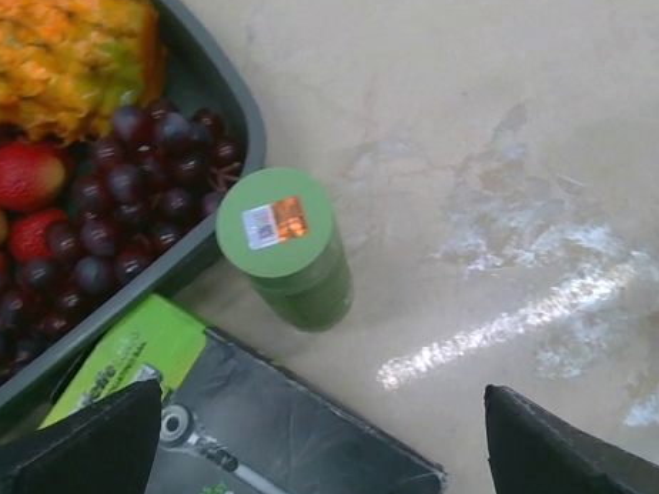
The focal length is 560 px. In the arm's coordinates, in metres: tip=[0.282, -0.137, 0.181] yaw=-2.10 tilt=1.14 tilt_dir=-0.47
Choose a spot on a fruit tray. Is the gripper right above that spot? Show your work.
Fruit tray: pixel (201, 79)
Where the gripper would land: (359, 430)
Gap right in the picture: about -0.100 m
Gap up in the picture: about 0.216 m
Picture right, in the arm's axes = (cos(yaw), sin(yaw)) = (cos(-2.10), sin(-2.10)) = (-0.505, -0.863)
Picture up, in the arm's axes = (-sin(yaw), cos(yaw)) = (0.863, -0.505)
Move = gap right * picture right + gap up * picture up = -0.100 * (-0.505, -0.863) + 0.216 * (0.863, -0.505) = (0.237, -0.023) m
Goal = tip + move = (0.282, -0.137) + (0.237, -0.023) = (0.519, -0.160) m
Length of the move = sqrt(0.237^2 + (-0.023)^2) = 0.238 m
Lined up (within 0.02 m)? 0.238 >= 0.02, so no
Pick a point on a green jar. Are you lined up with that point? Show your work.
Green jar: pixel (277, 233)
Where the gripper would land: (359, 430)
Gap right in the picture: about -0.029 m
Gap up in the picture: about 0.075 m
Picture right, in the arm's axes = (cos(yaw), sin(yaw)) = (cos(-2.10), sin(-2.10)) = (-0.505, -0.863)
Picture up, in the arm's axes = (-sin(yaw), cos(yaw)) = (0.863, -0.505)
Move = gap right * picture right + gap up * picture up = -0.029 * (-0.505, -0.863) + 0.075 * (0.863, -0.505) = (0.079, -0.013) m
Goal = tip + move = (0.282, -0.137) + (0.079, -0.013) = (0.361, -0.150) m
Length of the move = sqrt(0.079^2 + (-0.013)^2) = 0.080 m
Lined up (within 0.02 m)? 0.080 >= 0.02, so no
